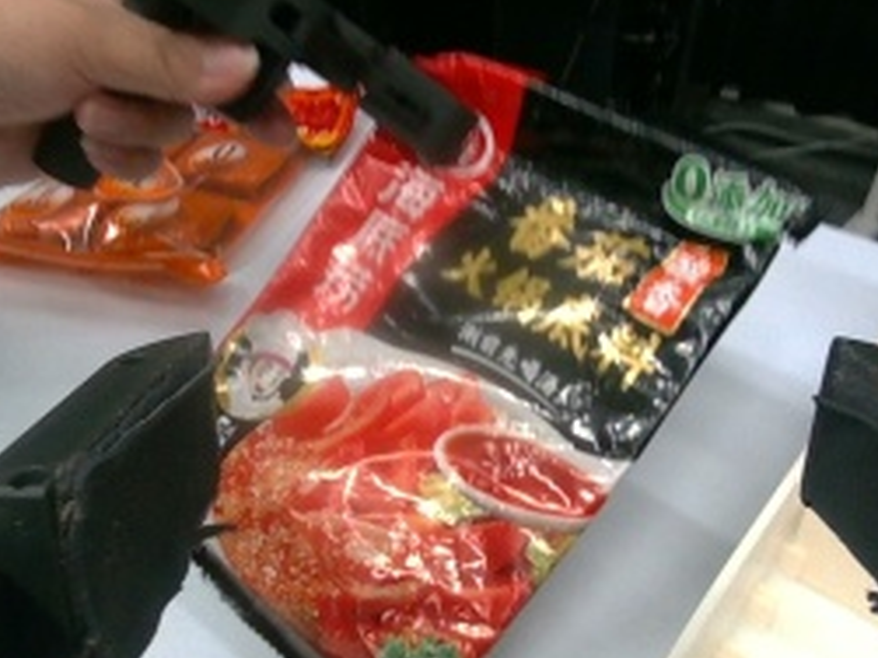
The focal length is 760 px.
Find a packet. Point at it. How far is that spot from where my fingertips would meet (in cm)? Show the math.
Where the fingertips would meet: at (495, 386), depth ≈ 11.2 cm
Packet: at (466, 348), depth ≈ 23.8 cm
Ahead = object depth - fingertip depth = 23.8 - 11.2 = 12.6 cm
Right of the fingertips ≈ 0.1 cm
Down from the fingertips ≈ -0.5 cm
Total distance = √(ahead² + right² + down²) = √(12.6² + 0.1² + (-0.5)²) = 12.6 cm
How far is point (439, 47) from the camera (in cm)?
168.6
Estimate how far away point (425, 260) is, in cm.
25.5
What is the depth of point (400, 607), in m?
0.210
